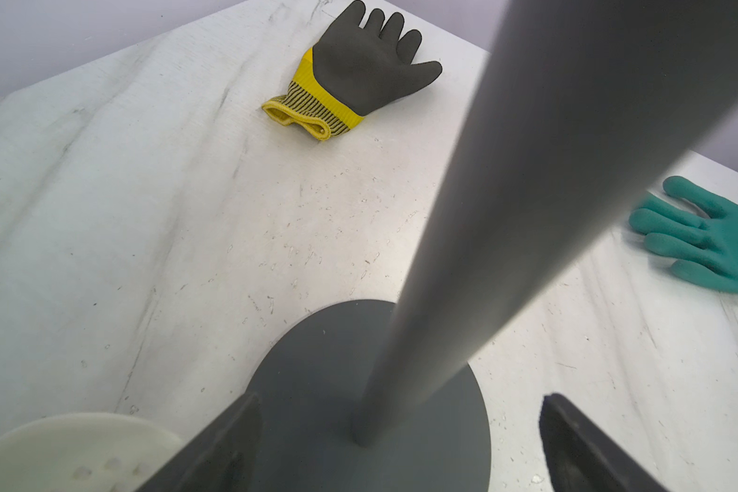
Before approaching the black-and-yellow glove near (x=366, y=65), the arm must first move 3.9 cm to the left and 8.3 cm up.
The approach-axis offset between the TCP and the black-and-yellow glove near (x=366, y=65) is 29.4 cm.
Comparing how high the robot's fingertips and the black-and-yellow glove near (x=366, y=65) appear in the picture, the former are lower.
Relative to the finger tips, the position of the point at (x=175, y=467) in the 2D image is lower.
